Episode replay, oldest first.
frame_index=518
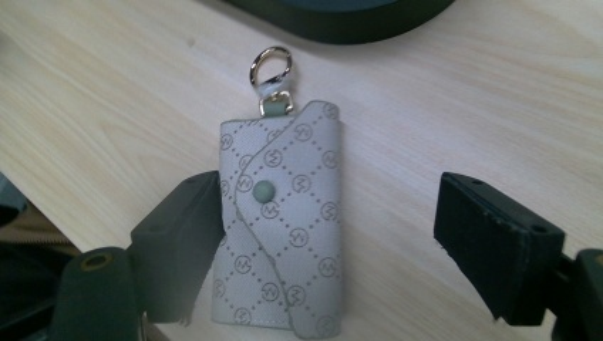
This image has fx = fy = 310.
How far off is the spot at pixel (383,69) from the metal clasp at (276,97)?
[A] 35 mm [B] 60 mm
B
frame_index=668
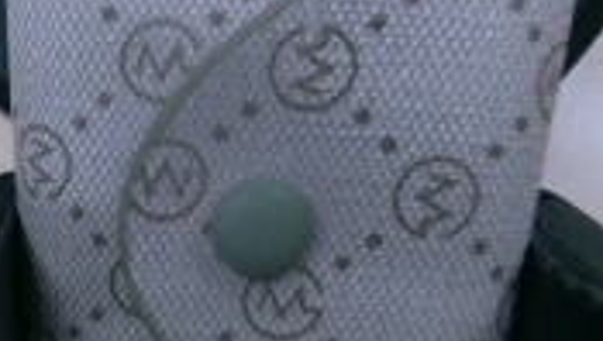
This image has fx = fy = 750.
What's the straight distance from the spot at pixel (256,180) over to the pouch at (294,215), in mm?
5 mm
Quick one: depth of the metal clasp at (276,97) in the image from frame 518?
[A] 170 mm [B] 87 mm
A
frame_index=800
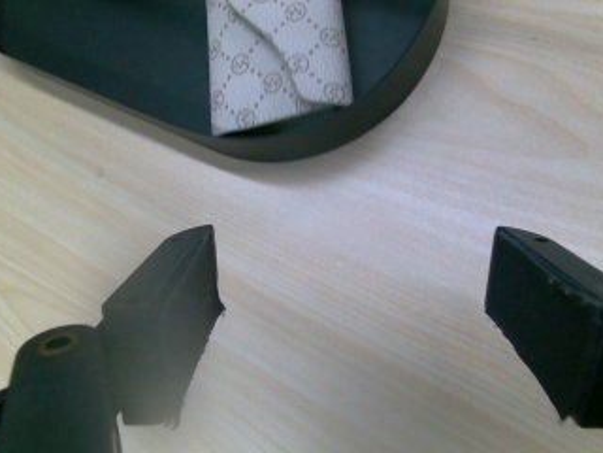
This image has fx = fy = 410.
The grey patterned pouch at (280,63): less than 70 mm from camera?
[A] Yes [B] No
B
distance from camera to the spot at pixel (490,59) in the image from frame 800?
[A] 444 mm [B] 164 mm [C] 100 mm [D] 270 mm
B
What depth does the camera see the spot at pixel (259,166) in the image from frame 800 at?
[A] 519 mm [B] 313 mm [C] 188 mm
C
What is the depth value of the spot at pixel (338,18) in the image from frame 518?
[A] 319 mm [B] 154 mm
B
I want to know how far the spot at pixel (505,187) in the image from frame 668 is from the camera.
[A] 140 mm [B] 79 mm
B
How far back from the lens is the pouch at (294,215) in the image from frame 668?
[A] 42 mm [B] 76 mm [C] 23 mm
B
